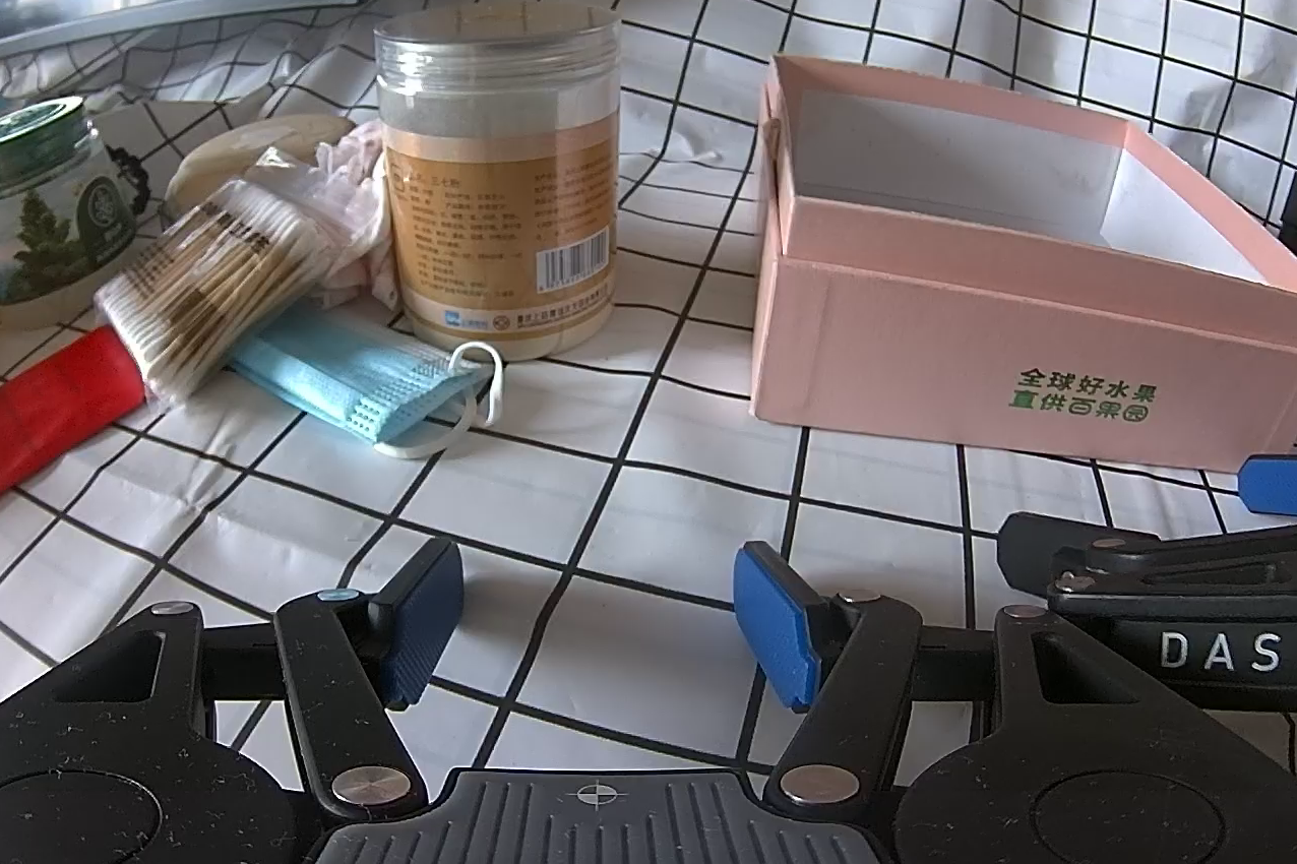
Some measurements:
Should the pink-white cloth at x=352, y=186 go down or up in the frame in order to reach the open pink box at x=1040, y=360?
down
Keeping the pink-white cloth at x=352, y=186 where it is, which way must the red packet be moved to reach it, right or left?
right
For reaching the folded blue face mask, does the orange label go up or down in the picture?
down
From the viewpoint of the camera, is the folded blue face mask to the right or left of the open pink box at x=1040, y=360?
left
